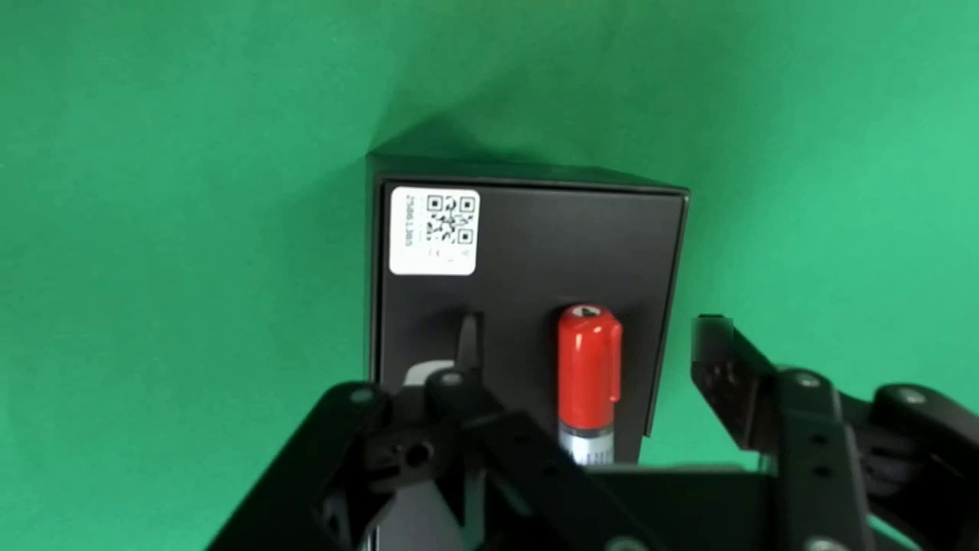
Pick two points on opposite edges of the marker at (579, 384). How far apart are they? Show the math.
Real size: about 2.0 cm
Opposite edges: (558, 384), (619, 385)
Size in the image = sqrt((619 - 558)^2 + (385 - 384)^2) = 61 px
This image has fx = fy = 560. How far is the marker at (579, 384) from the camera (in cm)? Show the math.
Distance = focal length * real size / size in the image = 560 * 2.0 / 61 = 18.4 cm
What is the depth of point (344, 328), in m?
0.244
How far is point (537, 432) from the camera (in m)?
0.097
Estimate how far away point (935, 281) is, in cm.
32.9
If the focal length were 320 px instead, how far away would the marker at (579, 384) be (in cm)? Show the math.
Distance = focal length * real size / size in the image = 320 * 2.0 / 61 = 10.5 cm
